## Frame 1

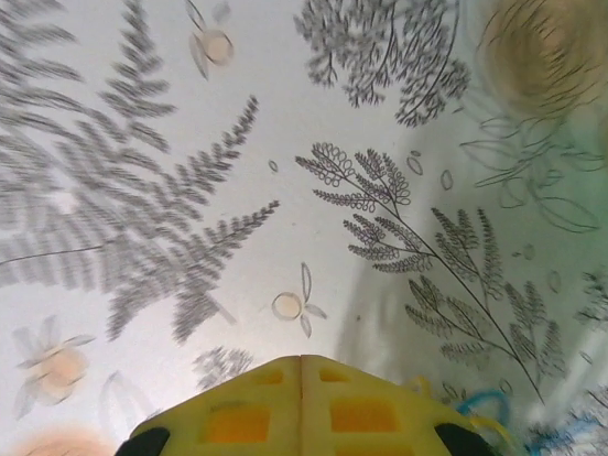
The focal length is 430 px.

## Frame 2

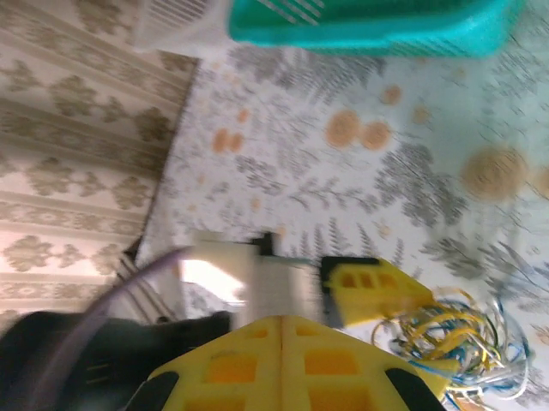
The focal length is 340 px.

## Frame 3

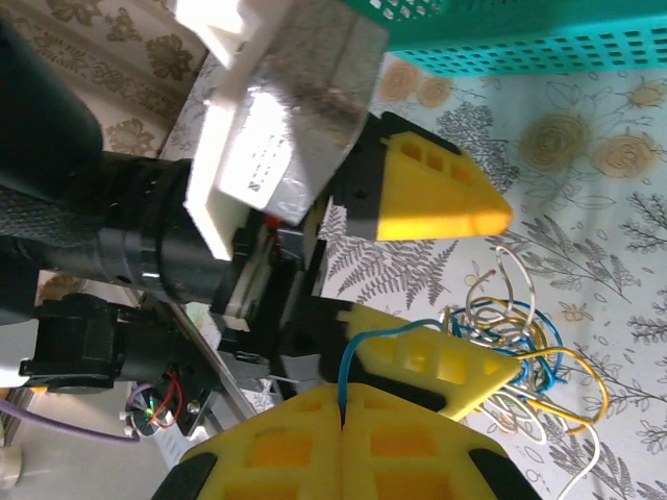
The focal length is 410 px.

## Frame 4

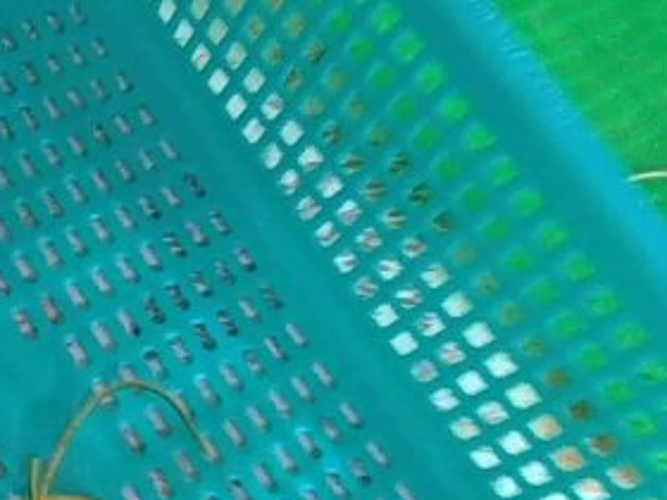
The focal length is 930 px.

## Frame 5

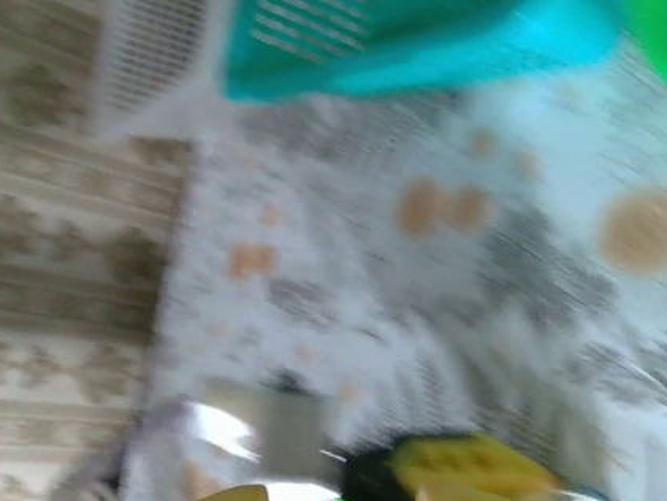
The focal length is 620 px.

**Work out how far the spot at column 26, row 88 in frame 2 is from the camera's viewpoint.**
Measured from the camera, the spot at column 26, row 88 in frame 2 is 19.9 inches away.

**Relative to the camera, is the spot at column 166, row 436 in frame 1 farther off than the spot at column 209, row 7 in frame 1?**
nope

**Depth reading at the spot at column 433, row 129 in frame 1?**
In camera coordinates, the spot at column 433, row 129 in frame 1 has a depth of 4.7 inches.

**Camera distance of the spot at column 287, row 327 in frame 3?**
Seen from the camera, the spot at column 287, row 327 in frame 3 lies at a depth of 4.6 inches.

